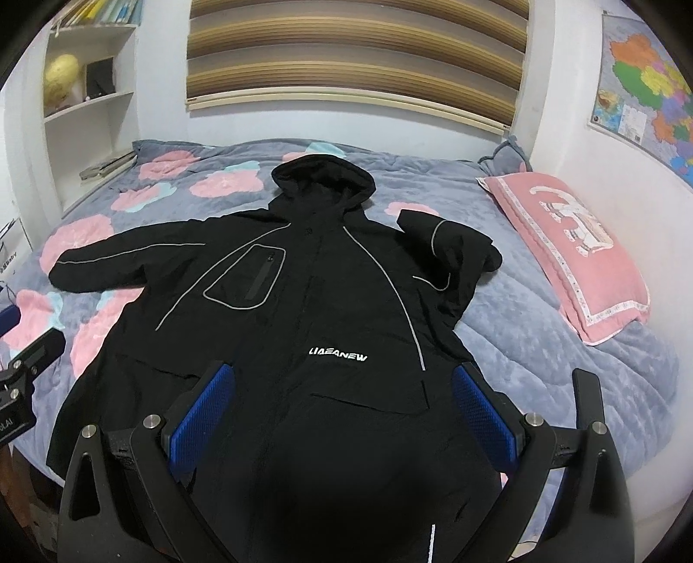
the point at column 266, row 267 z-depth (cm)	45.0
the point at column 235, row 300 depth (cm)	38.5
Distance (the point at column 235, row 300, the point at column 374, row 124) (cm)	91.8
